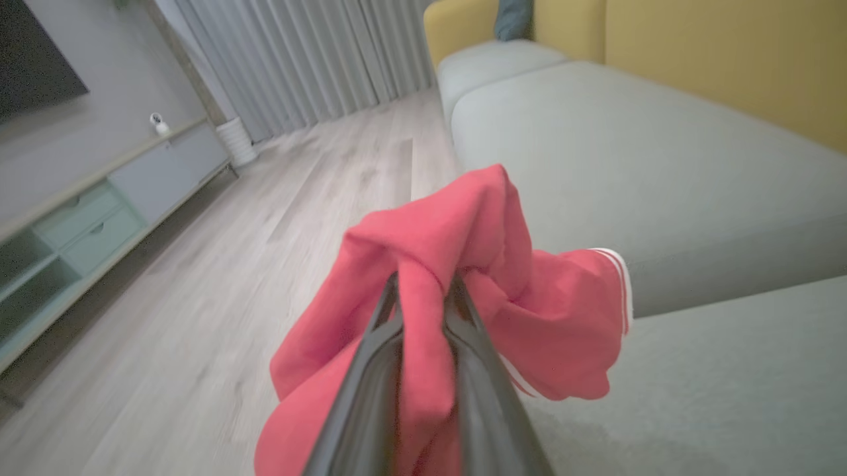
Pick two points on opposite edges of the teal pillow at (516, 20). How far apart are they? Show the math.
Physical size ≈ 21.2 cm
Edge pixels: (496, 20), (531, 20)
Apparent size = 531 - 496 = 35 px
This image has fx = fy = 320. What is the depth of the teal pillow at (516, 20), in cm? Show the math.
Distance from the camera = focal length · physical size / apparent size = 320 · 21.2 / 35 = 193.8 cm
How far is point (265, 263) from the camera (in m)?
1.399
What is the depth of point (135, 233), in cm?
170.0
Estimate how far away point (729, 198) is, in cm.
43.5
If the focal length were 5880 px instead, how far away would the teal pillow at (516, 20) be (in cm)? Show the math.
Distance from the camera = focal length · physical size / apparent size = 5880 · 21.2 / 35 = 3561.6 cm
